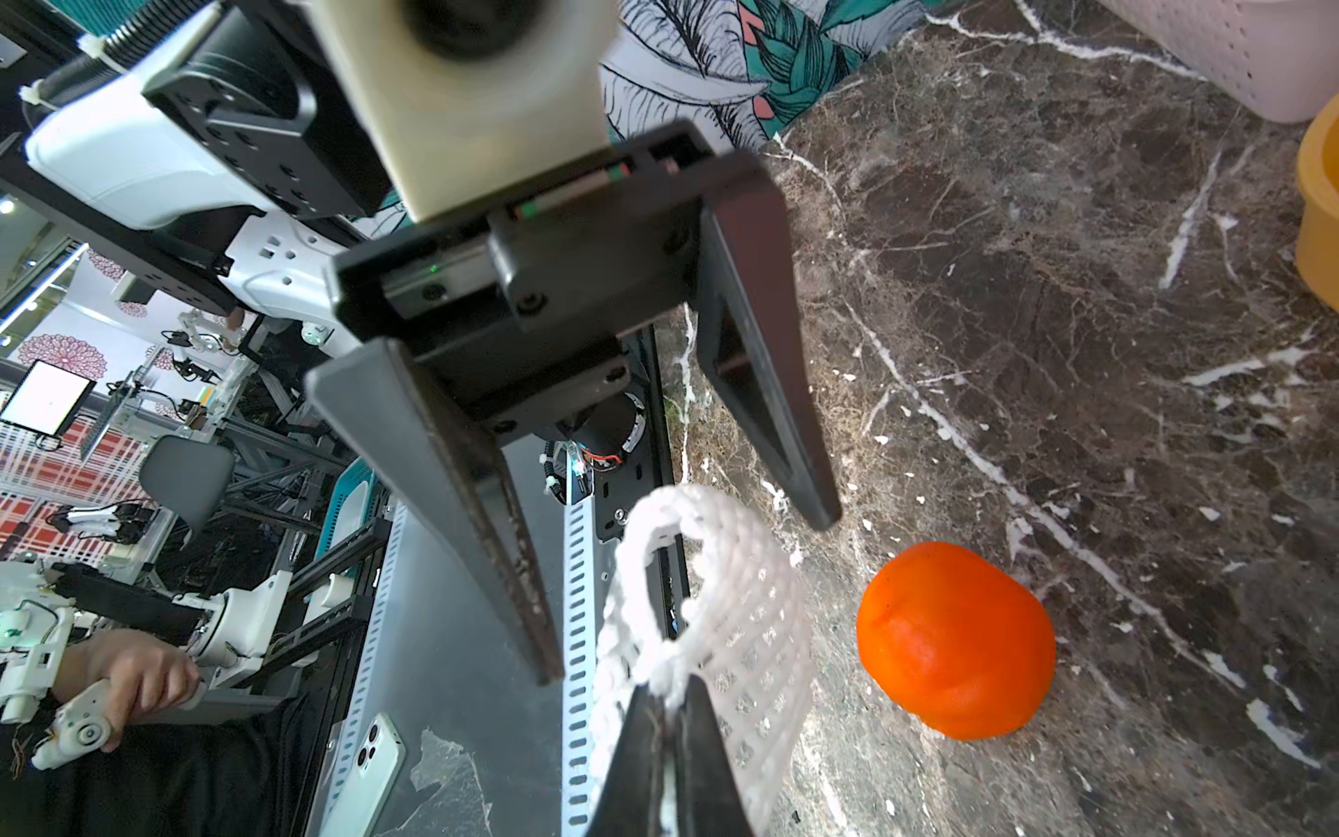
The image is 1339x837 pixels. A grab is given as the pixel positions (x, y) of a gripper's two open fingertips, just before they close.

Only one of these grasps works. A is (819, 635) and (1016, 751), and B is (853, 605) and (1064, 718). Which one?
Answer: B

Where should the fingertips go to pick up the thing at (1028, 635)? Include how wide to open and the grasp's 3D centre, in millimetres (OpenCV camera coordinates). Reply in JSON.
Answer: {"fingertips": [[884, 716], [1014, 559]], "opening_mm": 90, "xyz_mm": [131, 89, 215]}

